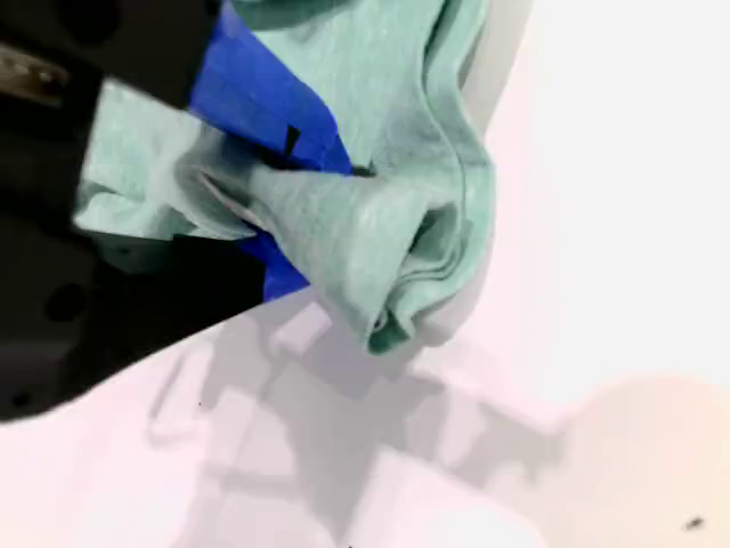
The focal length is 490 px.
distance camera the point at column 549, row 43
Roughly is fine.
around 13 centimetres

Give the depth of the point at column 599, row 370 relative to the camera. Roughly is fine.
around 11 centimetres

Which is nearer to us in this shot, the point at column 309, row 385 or the point at column 88, row 501?
the point at column 309, row 385

